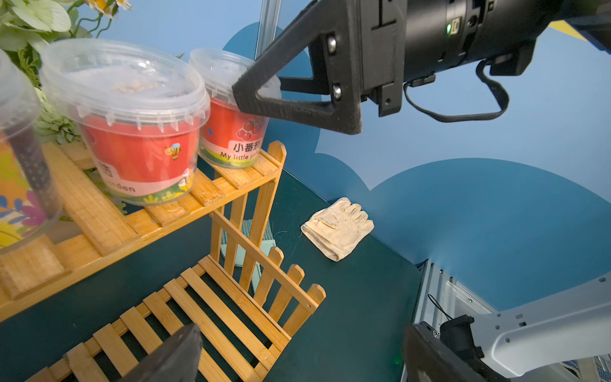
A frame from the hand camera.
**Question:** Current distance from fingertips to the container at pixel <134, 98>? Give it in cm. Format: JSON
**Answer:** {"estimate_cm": 12.7}

